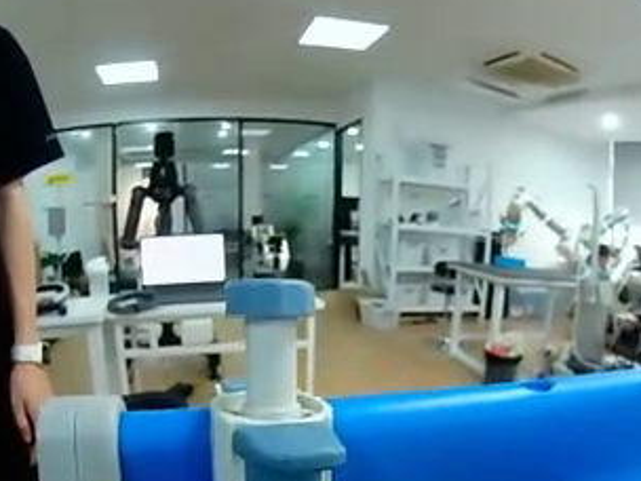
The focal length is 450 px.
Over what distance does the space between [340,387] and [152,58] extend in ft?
11.286

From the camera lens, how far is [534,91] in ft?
13.848

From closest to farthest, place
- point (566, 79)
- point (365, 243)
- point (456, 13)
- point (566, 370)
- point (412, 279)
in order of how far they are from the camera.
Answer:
1. point (566, 370)
2. point (456, 13)
3. point (566, 79)
4. point (412, 279)
5. point (365, 243)

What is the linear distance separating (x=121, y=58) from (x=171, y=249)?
2.967m

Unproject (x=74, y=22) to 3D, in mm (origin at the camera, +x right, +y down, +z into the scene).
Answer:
(-1736, -1826, 2791)

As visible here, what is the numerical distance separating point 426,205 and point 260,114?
7.968 ft

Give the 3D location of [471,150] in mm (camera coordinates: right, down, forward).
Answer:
(1690, -1085, 4845)

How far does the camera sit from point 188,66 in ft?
14.042

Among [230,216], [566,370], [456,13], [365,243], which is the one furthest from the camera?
[230,216]

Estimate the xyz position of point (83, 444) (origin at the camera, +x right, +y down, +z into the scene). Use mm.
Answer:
(-55, 45, 85)

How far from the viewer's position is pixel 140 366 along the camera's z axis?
113.84 inches

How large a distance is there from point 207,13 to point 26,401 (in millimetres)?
3324

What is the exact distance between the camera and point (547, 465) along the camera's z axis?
0.402ft

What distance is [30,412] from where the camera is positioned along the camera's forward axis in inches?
18.40

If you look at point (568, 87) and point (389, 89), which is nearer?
point (568, 87)

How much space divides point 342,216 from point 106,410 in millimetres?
5909

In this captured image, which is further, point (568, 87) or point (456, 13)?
point (568, 87)

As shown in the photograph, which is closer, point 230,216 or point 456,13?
point 456,13

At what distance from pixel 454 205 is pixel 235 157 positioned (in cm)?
274.3

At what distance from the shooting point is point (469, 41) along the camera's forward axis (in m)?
3.367

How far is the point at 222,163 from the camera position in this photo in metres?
5.627

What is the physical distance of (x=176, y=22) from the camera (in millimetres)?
3171

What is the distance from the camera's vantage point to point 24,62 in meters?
0.553
